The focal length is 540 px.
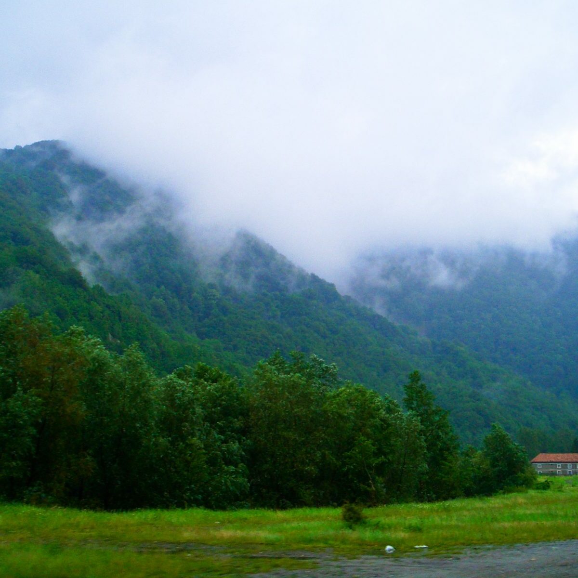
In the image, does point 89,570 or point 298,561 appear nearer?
point 89,570

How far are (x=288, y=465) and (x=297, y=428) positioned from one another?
3.65 metres

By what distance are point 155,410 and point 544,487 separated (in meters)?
58.4

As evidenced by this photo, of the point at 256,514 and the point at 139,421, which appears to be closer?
the point at 256,514

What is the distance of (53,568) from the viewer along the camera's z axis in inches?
429

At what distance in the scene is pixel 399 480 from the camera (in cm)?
6028

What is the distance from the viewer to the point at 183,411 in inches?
1708

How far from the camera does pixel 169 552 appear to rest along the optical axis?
48.6 ft

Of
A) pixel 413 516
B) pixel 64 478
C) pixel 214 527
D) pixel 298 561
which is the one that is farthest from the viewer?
pixel 64 478

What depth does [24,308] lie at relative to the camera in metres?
37.4

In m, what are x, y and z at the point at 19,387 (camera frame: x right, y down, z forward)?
(-16.10, 5.90, 32.09)

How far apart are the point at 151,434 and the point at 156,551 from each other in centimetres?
2530

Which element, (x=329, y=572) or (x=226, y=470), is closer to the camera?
(x=329, y=572)

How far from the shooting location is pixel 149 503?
3962 centimetres

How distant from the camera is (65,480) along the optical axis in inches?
1385

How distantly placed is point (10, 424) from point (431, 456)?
56500 mm

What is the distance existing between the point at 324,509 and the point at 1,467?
2008 cm

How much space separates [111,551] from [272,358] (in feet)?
176

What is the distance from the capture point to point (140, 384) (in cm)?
3812

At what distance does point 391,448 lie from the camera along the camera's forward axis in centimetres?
5838

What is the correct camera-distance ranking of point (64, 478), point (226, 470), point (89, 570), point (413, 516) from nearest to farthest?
point (89, 570) < point (413, 516) < point (64, 478) < point (226, 470)

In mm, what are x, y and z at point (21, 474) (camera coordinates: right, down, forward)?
(-15773, 10946, 31609)

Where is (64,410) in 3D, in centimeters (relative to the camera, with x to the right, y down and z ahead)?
(-1435, 774, 3425)
